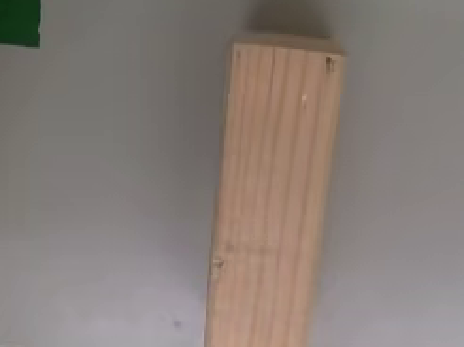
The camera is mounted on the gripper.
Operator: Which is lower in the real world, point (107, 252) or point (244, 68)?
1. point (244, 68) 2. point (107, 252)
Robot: 2
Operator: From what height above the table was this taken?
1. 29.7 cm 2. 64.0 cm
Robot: 1
